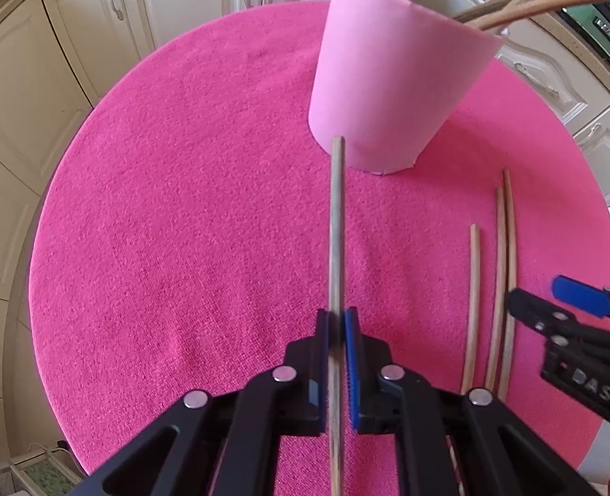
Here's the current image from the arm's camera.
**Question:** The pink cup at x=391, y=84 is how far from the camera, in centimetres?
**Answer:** 10.0 cm.

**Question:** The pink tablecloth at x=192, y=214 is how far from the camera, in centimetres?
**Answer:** 14.6 cm.

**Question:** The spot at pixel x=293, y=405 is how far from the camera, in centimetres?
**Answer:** 7.1 cm.

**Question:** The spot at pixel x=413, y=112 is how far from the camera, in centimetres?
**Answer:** 11.4 cm.

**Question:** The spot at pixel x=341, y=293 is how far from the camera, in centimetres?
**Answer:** 12.4 cm.

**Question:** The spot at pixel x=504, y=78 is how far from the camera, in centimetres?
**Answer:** 23.1 cm.

